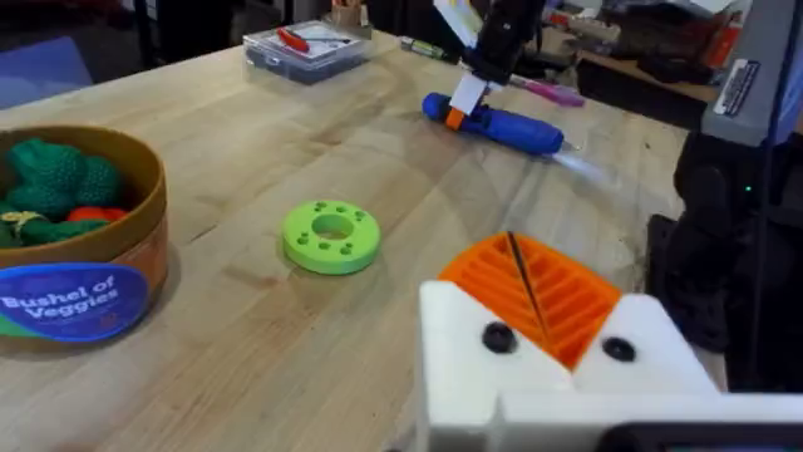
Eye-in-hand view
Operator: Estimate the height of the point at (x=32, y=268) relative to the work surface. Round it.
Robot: Its height is 9 cm.
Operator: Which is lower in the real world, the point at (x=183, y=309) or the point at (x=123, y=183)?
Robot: The point at (x=183, y=309) is lower.
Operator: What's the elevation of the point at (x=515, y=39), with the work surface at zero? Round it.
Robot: Its height is 14 cm.
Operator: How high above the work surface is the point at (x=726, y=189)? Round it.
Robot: Its height is 12 cm.
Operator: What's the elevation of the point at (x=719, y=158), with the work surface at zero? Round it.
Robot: Its height is 14 cm.
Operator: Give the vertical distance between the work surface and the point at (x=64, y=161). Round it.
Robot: Its height is 9 cm.
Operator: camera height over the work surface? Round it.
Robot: The camera is at 28 cm.
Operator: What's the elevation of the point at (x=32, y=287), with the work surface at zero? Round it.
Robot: Its height is 7 cm.
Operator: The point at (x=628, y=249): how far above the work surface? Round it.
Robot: Its height is 0 cm.
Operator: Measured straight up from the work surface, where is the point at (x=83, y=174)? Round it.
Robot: It's 9 cm up.
